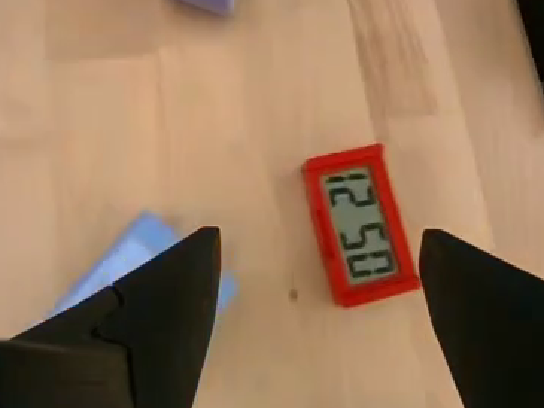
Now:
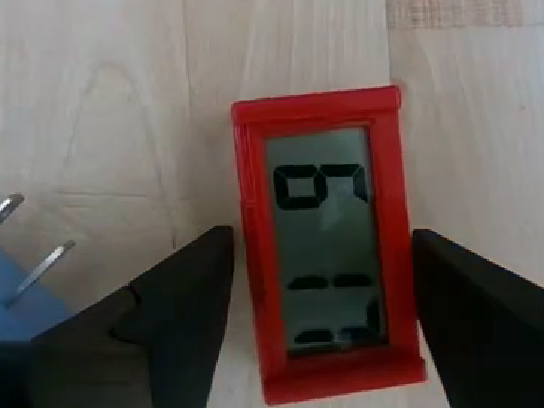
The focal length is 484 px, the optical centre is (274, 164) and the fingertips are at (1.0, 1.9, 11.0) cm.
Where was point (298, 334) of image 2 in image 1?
[354, 272]
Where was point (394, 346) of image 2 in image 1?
[402, 275]
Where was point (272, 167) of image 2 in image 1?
[327, 189]
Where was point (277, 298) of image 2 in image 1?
[341, 254]
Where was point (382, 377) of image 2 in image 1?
[397, 290]
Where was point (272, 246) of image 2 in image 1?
[333, 229]
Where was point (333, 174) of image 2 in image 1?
[356, 191]
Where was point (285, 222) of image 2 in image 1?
[337, 217]
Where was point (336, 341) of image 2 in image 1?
[373, 275]
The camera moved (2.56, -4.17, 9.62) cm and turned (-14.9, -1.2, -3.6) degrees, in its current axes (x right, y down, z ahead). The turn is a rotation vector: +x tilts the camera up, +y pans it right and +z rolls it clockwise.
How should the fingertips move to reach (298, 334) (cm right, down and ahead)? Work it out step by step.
In image 1: (354, 272)
Lens distortion: small
Corrected for the turn = (354, 272) rotated by (14.9, 1.2, 3.6) degrees = (360, 150)
Parallax in y = 150 − 334 = -184 px
Pixels from centre = 150 − 164 = -14 px
Depth = (focal length × move down − pixels from centre × move ahead) ÷ parallax = (484 × (-4.17) − (-14) × 9.62) ÷ (-184) = (-2018.28 − (-134.68)) ÷ (-184) = -1883.6 ÷ (-184) = 10.2 cm
Right of the camera = (x − centre x) × depth ÷ focal length = (298 − 274) × 10.2 ÷ 484 = 0.5 cm
Down from the camera = (y − centre y) × depth ÷ focal length = (334 − 164) × 10.2 ÷ 484 = 3.6 cm
Offset = (right, down, depth) − fingertips = (0.5, 3.6, 10.2) − (1.0, 1.9, 11.0) = (-0.5, 1.7, -0.8) cm
Would closing now pinch that exact spot? maybe
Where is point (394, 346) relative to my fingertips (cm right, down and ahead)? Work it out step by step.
In image 1: (402, 275)
Lens distortion: small
Corrected for the turn = (402, 275) rotated by (14.9, 1.2, 3.6) degrees = (406, 155)
Parallax in y = 155 − 346 = -191 px
Pixels from centre = 155 − 164 = -9 px
Depth = (focal length × move down − pixels from centre × move ahead) ÷ parallax = (484 × (-4.17) − (-9) × 9.62) ÷ (-191) = (-2018.28 − (-86.58)) ÷ (-191) = -1931.7 ÷ (-191) = 10.1 cm
Right of the camera = (x − centre x) × depth ÷ focal length = (394 − 274) × 10.1 ÷ 484 = 2.5 cm
Down from the camera = (y − centre y) × depth ÷ focal length = (346 − 164) × 10.1 ÷ 484 = 3.8 cm
Offset = (right, down, depth) − fingertips = (2.5, 3.8, 10.1) − (1.0, 1.9, 11.0) = (1.5, 1.9, -0.9) cm
Would closing now pinch that exact spot? maybe
